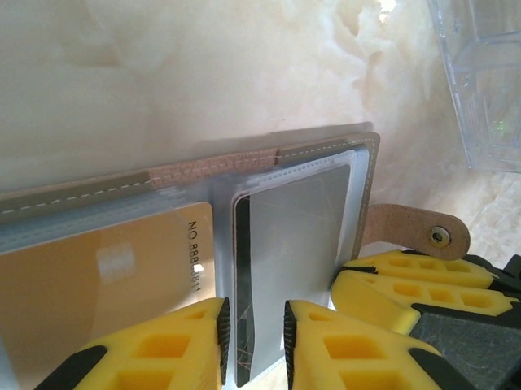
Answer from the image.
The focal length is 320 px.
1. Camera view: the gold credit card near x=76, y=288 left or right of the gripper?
Looks like left.
